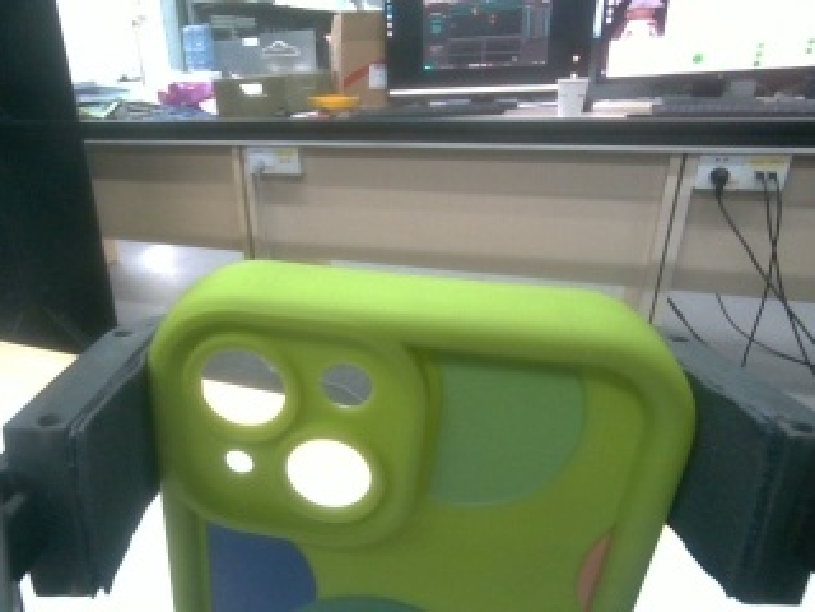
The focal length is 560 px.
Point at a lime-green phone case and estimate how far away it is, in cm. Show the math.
Position in the image: (424, 455)
Endpoints: (159, 437), (691, 437)
Apparent size = 691 - 159 = 532 px
Physical size ≈ 7.7 cm
Distance = focal length · physical size / apparent size = 560 · 7.7 / 532 = 8.1 cm
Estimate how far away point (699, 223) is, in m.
1.33
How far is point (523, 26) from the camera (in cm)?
164.9
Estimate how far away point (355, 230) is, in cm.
170.1
